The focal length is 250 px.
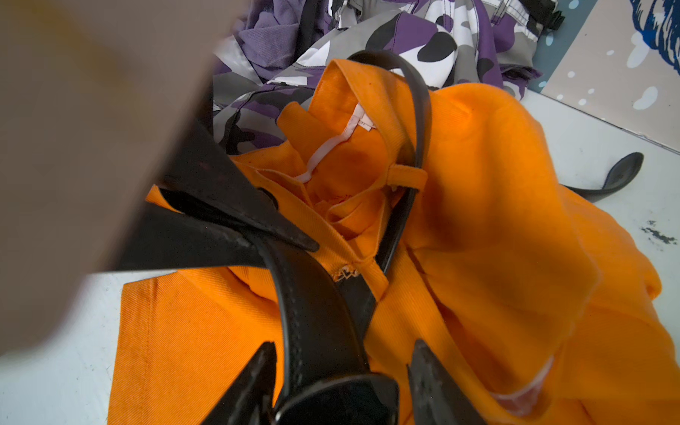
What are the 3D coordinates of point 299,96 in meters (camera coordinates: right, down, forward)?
(-0.042, -0.113, 0.264)

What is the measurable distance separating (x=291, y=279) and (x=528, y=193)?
12.9 cm

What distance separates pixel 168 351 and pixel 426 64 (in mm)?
337

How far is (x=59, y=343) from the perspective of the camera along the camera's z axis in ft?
0.717

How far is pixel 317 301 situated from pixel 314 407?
28mm

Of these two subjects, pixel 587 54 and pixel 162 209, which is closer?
pixel 162 209

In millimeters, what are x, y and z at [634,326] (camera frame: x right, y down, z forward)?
(167, 60, 142)

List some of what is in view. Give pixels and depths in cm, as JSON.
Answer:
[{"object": "black belt", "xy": [315, 317], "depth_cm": 8.3}]

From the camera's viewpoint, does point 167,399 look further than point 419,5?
No

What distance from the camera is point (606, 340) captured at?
14.2 cm

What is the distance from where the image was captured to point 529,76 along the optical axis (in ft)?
1.119

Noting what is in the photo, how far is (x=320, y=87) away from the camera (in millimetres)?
228

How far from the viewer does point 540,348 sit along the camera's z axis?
111mm

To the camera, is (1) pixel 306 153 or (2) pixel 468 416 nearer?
(2) pixel 468 416

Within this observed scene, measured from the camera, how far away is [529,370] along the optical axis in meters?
0.112

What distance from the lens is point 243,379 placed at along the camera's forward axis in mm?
74

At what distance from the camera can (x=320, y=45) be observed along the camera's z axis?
321mm

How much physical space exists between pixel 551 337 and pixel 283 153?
22.3cm
